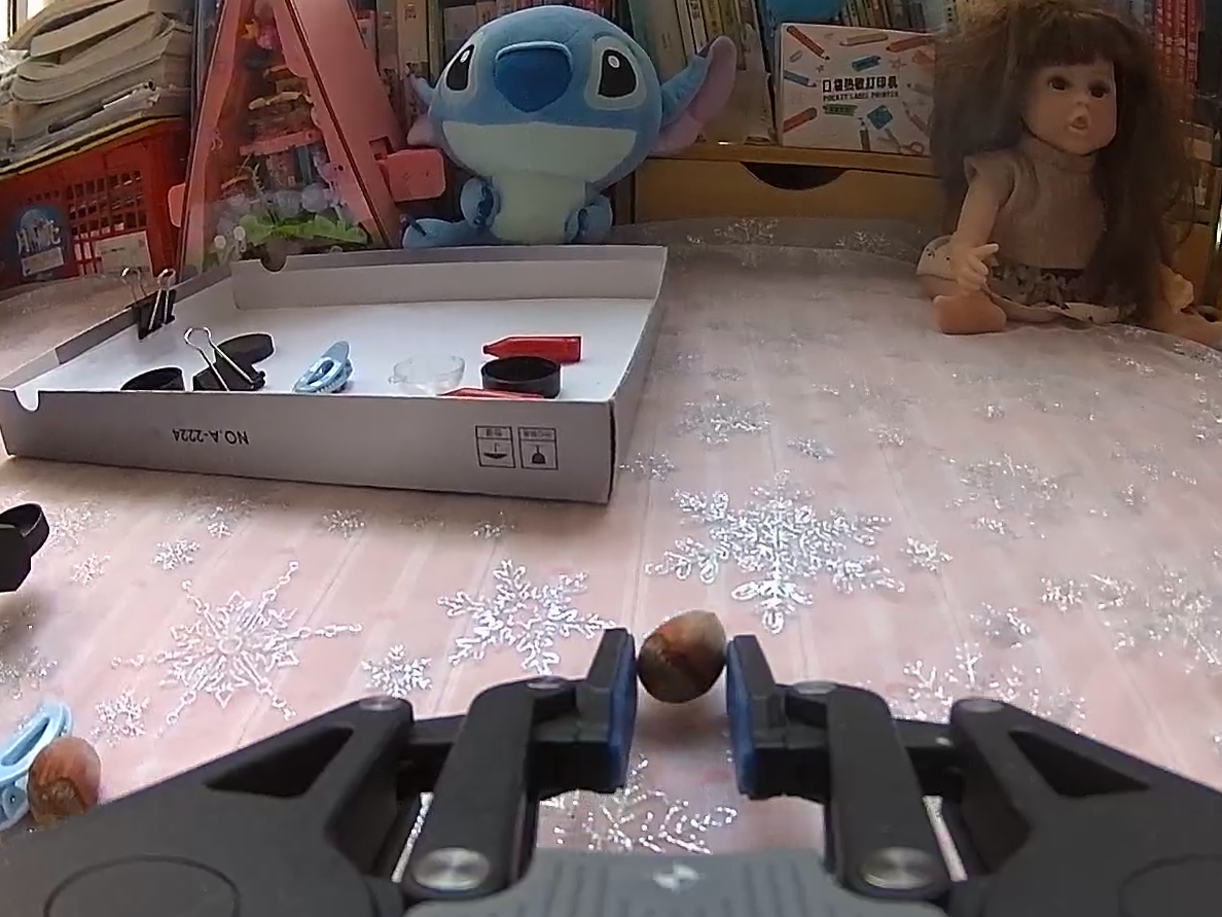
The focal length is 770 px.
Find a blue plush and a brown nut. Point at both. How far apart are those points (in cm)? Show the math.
Blue plush: pixel (535, 119), depth ≈ 41.2 cm
Brown nut: pixel (681, 655), depth ≈ 14.5 cm
Offset across the image ≈ 25.2 cm
Depth offset = 41.2 - 14.5 = 26.7 cm
Total distance = sqrt(offset across the image^2 + depth offset^2) = sqrt(25.2^2 + 26.7^2) = 36.7 cm
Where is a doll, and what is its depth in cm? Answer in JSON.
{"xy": [1049, 191], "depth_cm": 42.9}
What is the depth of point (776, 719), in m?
0.099
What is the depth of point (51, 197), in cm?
49.3
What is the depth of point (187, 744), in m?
0.145
